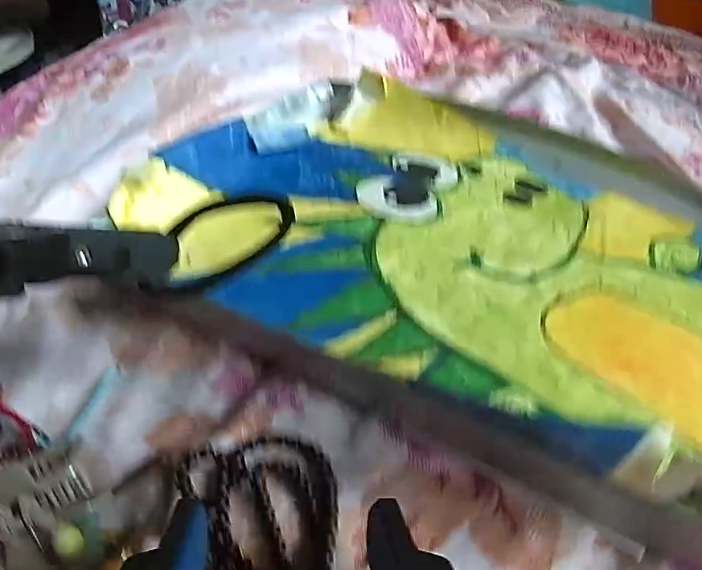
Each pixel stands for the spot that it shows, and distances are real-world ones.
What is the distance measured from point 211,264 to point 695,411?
25.4 centimetres

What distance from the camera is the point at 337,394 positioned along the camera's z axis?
0.192m

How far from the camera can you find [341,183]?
0.320 meters

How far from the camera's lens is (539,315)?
8.79 inches

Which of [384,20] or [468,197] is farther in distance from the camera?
[384,20]

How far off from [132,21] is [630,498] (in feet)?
4.338

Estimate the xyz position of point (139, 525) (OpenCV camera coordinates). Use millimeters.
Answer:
(-76, 86, 151)

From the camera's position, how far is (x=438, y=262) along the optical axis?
0.836 ft

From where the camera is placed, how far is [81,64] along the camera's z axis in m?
0.452

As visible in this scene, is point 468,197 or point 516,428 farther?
point 468,197

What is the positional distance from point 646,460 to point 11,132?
0.560m

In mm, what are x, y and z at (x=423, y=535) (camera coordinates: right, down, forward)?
(26, 80, 145)

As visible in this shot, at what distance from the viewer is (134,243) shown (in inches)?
6.55

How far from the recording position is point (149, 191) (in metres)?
0.273

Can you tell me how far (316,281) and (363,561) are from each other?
0.451 ft

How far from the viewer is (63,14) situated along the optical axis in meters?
0.928

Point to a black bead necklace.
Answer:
(268,521)

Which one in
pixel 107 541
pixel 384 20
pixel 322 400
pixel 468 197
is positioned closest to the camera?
pixel 107 541
